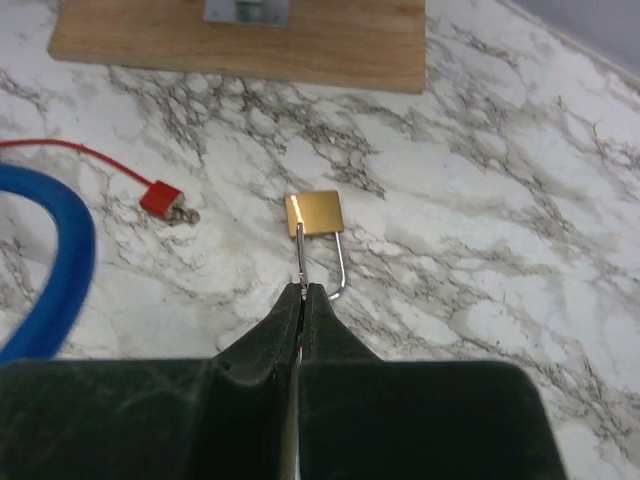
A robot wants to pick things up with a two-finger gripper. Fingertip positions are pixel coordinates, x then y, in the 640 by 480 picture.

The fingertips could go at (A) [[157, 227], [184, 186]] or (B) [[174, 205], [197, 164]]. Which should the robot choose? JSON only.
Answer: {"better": "A", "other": "finger_hits_object"}

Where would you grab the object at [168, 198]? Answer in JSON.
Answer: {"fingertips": [[157, 228], [184, 184]]}

